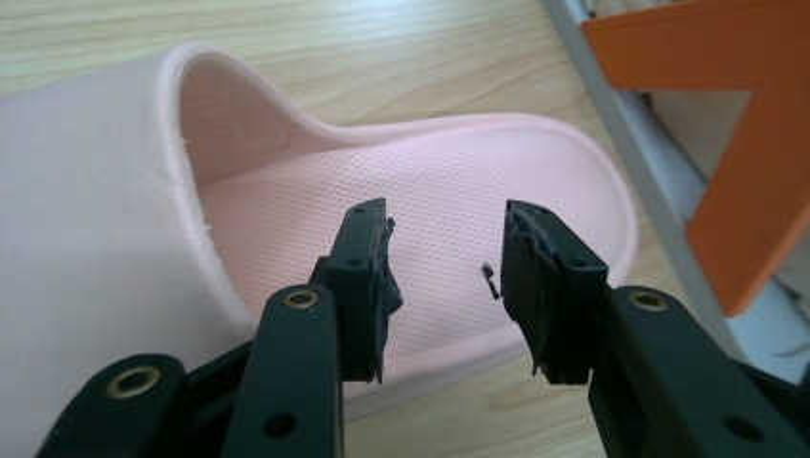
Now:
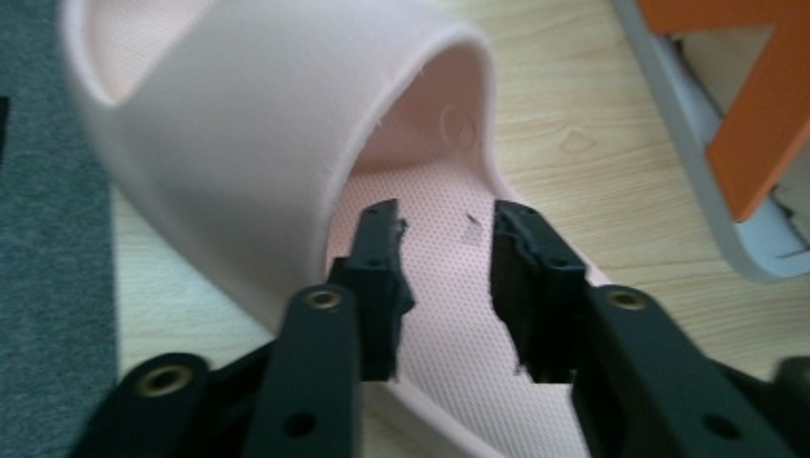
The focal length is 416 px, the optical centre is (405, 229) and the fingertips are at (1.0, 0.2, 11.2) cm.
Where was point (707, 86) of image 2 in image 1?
[685, 147]
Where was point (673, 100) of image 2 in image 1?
[644, 165]
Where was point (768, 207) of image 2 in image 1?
[771, 289]
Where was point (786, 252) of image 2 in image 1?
[789, 349]
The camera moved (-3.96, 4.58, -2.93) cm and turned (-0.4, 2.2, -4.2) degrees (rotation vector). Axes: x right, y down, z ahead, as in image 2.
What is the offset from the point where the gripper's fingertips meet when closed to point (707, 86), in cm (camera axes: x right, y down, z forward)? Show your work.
In image 1: (685, 147)
Lens distortion: small
With the camera's turn undone = (685, 147) rotated by (0.4, -2.2, 4.2) degrees = (668, 166)
Disparity in y = 166 - 86 = 80 px
Pixels from centre = 166 - 229 = -63 px
Depth = (focal length * move down - pixels from centre * move ahead) / disparity = (416 * 4.58 - (-63) * (-2.93)) / 80 = (1905.28 - 184.59) / 80 = 1720.69 / 80 = 21.5 cm
Right of the camera ≈ 15.8 cm
Down from the camera ≈ -7.5 cm
From the fingertips = (right, down, depth) - fingertips = (15.8, -7.5, 21.5) - (1.0, 0.2, 11.2) = (14.8, -7.7, 10.3) cm
If I closed now, would that point be between the fingertips? no
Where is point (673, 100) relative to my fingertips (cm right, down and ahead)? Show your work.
In image 1: (644, 165)
Lens distortion: small
With the camera's turn undone = (644, 165) rotated by (0.4, -2.2, 4.2) degrees = (627, 180)
Disparity in y = 180 - 100 = 80 px
Pixels from centre = 180 - 229 = -49 px
Depth = (focal length * move down - pixels from centre * move ahead) / disparity = (416 * 4.58 - (-49) * (-2.93)) / 80 = (1905.28 - 143.57) / 80 = 1761.71 / 80 = 22.0 cm
Right of the camera ≈ 14.3 cm
Down from the camera ≈ -6.9 cm
From the fingertips = (right, down, depth) - fingertips = (14.3, -6.9, 22.0) - (1.0, 0.2, 11.2) = (13.3, -7.1, 10.8) cm
If I closed now, would that point be between the fingertips? no
